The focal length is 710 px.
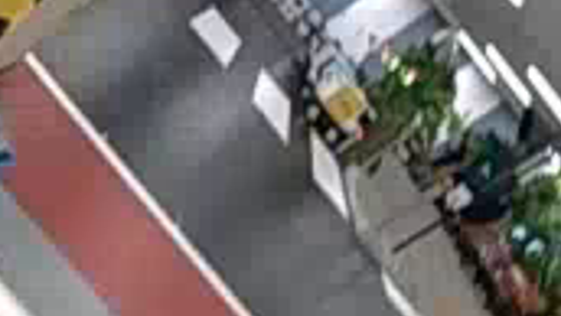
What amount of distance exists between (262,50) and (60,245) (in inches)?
300.33

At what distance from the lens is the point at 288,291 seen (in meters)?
4.045

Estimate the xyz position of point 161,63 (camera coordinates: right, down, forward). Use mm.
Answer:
(-824, -648, 4786)

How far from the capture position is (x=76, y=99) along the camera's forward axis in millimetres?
3064

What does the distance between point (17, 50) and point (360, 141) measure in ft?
21.856

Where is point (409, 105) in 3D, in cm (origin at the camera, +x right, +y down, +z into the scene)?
(151.1, -64.1, 919.3)

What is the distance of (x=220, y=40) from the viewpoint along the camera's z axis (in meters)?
7.354

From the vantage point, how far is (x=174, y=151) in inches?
151.12

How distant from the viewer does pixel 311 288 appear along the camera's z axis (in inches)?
176.13

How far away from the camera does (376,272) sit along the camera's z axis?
21.540 ft

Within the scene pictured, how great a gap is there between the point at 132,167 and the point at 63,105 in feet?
1.470

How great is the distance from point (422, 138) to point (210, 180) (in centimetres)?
536.8

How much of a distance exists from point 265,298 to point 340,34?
40.773 ft

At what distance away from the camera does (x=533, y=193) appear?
12.568 meters

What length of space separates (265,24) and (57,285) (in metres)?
9.876

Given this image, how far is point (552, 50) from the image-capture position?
8.512 meters

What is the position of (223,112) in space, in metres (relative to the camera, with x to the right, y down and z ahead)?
(-0.456, -0.349, 5.444)

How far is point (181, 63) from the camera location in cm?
528.9
